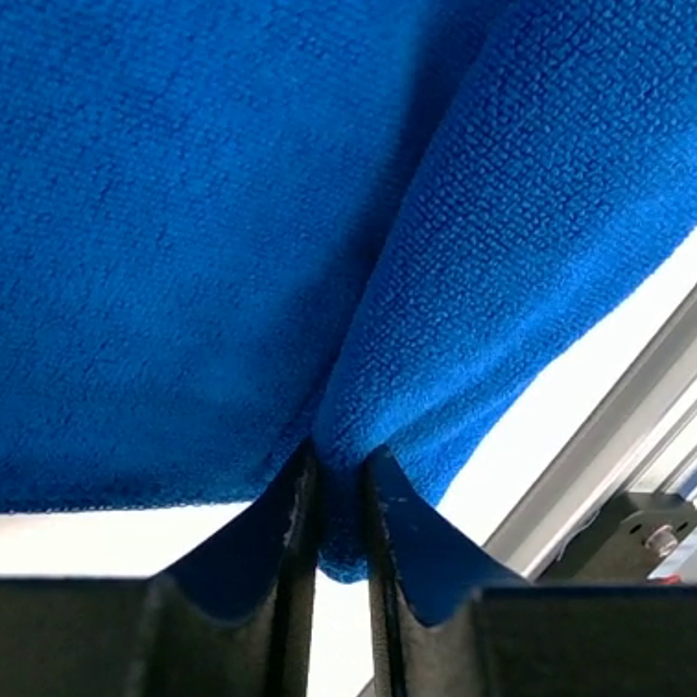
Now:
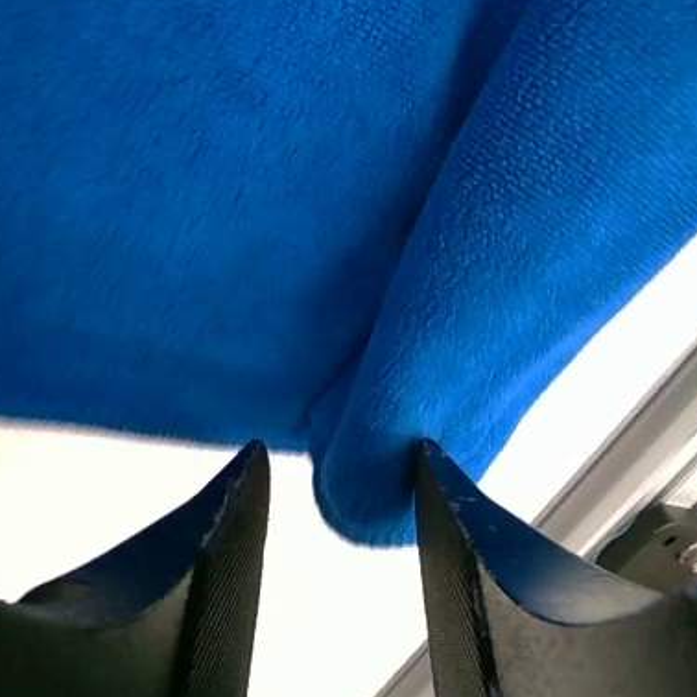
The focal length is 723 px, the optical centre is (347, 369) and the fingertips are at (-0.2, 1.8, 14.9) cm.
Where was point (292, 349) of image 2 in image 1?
[236, 394]
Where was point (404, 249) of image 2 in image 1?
[368, 278]
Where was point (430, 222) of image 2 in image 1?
[394, 251]
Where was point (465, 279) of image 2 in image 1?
[432, 319]
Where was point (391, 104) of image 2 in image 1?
[336, 120]
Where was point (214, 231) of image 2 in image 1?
[136, 277]
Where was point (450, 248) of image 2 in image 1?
[417, 281]
